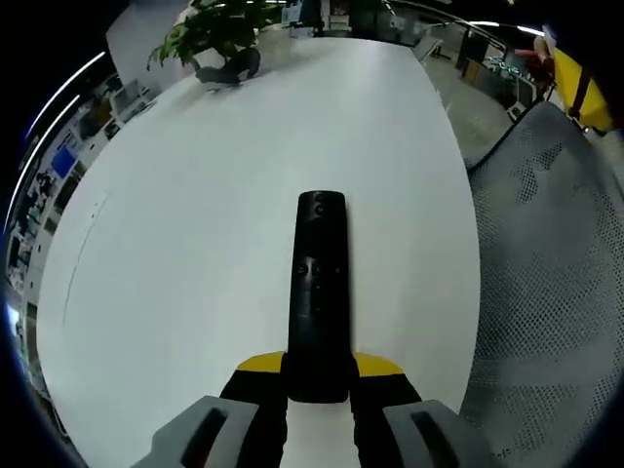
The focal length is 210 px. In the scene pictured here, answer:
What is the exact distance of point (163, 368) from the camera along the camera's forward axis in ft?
0.386

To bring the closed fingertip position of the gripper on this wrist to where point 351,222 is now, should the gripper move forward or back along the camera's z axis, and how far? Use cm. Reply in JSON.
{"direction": "forward", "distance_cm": 4.2}

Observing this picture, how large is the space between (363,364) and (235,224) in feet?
0.491

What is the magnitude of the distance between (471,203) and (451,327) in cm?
12.9

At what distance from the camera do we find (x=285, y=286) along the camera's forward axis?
0.147 meters

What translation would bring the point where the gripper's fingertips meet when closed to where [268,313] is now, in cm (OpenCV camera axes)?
(-3.6, -0.5, 1.5)

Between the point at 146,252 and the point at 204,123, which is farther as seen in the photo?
the point at 204,123

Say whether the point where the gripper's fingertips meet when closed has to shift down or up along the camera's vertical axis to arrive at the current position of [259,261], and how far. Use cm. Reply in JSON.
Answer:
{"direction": "up", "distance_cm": 4.1}

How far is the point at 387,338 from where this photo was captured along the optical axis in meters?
0.128

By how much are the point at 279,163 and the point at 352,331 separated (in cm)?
17.5

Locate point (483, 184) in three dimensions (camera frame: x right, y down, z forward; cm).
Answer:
(17.7, -7.1, 16.8)

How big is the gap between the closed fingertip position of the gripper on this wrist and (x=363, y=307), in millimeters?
36

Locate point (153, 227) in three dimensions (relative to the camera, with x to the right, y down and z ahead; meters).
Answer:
(-0.195, -0.025, 0.178)

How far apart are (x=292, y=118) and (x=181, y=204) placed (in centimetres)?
18.3

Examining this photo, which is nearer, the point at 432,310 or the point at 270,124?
the point at 432,310

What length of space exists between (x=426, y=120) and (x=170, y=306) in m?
0.396

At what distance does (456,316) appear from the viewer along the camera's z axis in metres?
0.128

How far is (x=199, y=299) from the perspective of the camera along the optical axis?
14.4cm

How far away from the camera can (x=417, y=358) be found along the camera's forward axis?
12.0cm

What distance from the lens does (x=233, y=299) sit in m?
0.144

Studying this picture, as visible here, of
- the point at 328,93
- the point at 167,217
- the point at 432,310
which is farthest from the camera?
the point at 328,93

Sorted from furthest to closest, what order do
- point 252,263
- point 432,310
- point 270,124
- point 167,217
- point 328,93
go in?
point 328,93 → point 270,124 → point 167,217 → point 252,263 → point 432,310

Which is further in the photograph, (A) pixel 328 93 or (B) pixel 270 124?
(A) pixel 328 93

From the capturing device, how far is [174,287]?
0.488 feet

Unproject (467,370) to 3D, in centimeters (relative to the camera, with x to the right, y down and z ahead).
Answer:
(11.2, 9.4, 10.9)

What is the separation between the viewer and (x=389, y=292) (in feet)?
0.463

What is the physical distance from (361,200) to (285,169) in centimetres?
8.4
